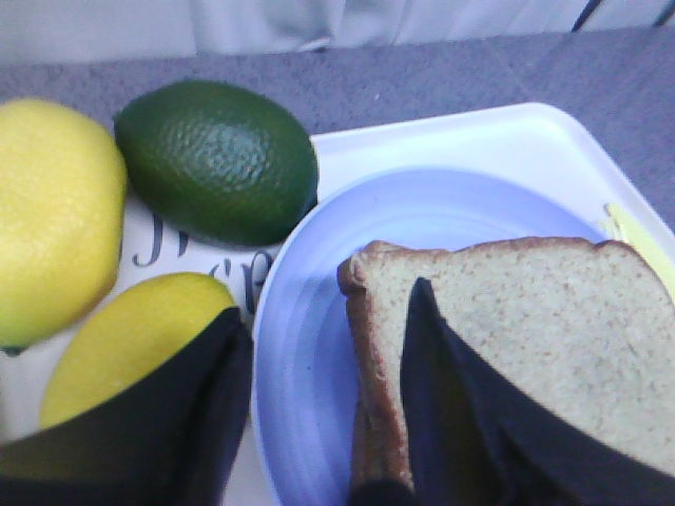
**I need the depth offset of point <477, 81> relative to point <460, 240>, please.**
4.5 inches

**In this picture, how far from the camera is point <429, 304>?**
4.6 inches

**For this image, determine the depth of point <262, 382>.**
8.1 inches

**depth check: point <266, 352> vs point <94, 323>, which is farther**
Point <266, 352>

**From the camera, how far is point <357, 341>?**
7.1 inches

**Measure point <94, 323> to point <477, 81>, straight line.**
13.2 inches

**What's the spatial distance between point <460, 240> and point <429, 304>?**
7.0 inches

